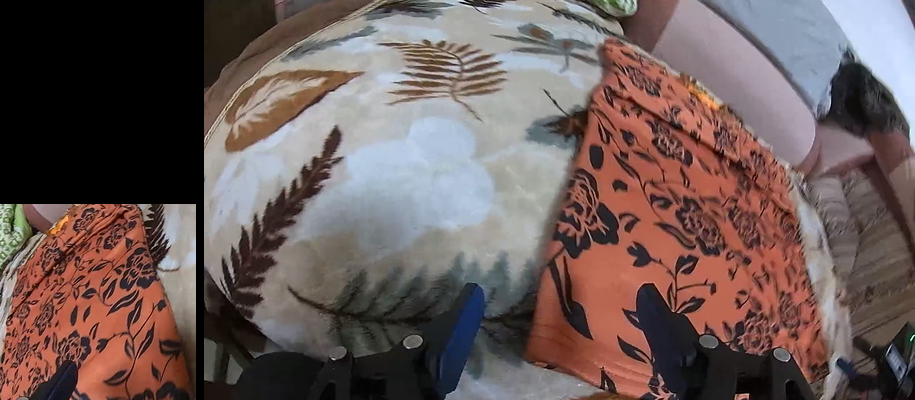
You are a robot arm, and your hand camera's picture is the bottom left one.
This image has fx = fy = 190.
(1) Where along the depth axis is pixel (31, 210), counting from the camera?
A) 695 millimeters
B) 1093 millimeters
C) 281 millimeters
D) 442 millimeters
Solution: A
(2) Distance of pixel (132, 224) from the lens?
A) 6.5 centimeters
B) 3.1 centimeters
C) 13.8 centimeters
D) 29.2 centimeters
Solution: D
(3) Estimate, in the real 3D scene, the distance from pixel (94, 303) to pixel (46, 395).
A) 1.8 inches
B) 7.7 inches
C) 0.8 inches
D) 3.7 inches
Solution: B
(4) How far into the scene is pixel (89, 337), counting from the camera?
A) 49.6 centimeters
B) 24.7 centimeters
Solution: B
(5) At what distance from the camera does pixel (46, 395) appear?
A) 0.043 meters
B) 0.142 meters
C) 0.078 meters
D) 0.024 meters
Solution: C
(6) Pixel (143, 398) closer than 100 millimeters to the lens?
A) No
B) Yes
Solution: A
